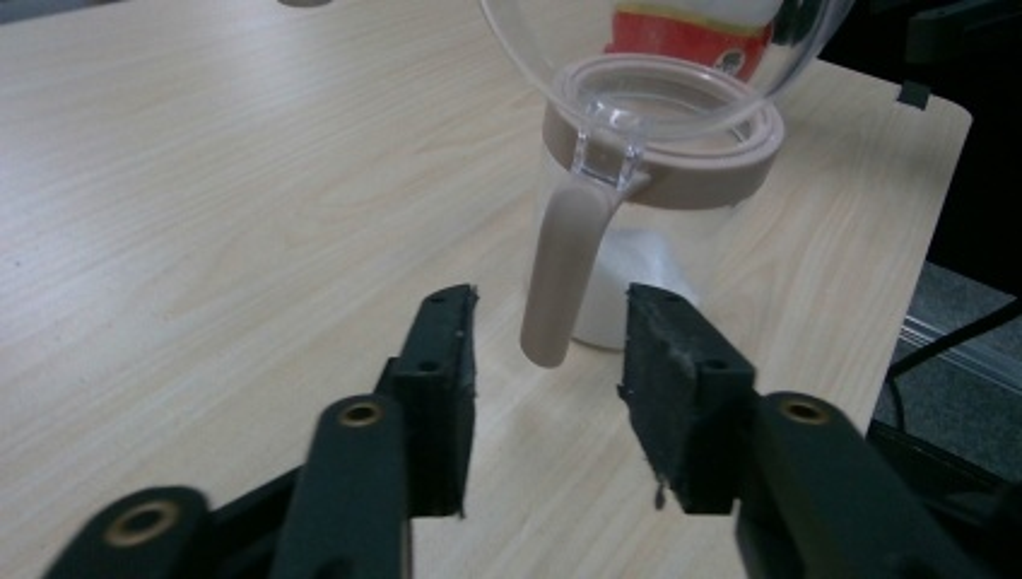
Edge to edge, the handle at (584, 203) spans 1.6 cm.
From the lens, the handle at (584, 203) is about 14.4 cm away.
